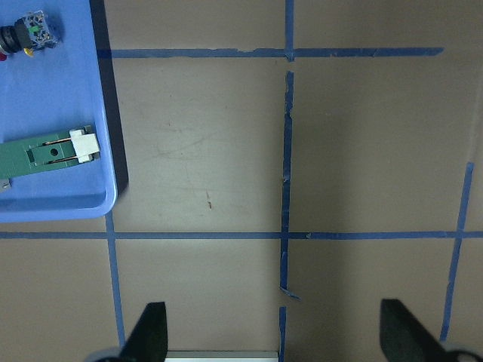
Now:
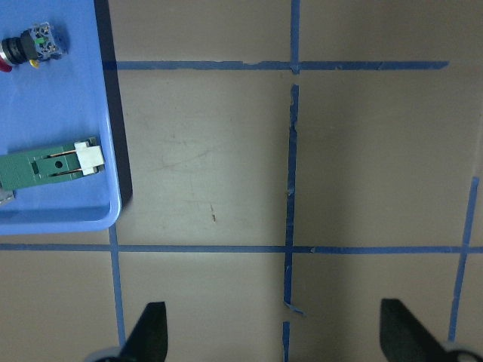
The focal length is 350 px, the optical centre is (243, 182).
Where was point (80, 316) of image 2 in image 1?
[78, 304]
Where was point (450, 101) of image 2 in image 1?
[445, 87]
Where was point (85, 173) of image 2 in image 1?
[81, 160]
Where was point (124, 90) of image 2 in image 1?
[119, 77]
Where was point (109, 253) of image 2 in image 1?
[105, 240]
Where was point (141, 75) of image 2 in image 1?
[136, 63]
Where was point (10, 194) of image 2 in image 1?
[7, 183]
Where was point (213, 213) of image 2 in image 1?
[209, 200]
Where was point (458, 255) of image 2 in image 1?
[453, 240]
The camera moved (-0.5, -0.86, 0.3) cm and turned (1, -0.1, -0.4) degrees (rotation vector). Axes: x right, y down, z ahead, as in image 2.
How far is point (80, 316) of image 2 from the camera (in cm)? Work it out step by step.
Same point in image 1: (78, 304)
Lens distortion: small
Without the rotation = (78, 304) rotated by (-1, 0.1, 0.4) degrees = (77, 310)
Parallax in y = 310 − 316 = -6 px, too small to triangulate
Depth by eye ≈ 51.1 cm
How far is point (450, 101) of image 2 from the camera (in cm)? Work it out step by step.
Same point in image 1: (445, 87)
Lens distortion: small
Without the rotation = (445, 87) rotated by (-1, 0.1, 0.4) degrees = (446, 95)
Parallax in y = 95 − 101 = -6 px, too small to triangulate
Depth by eye ≈ 43.3 cm
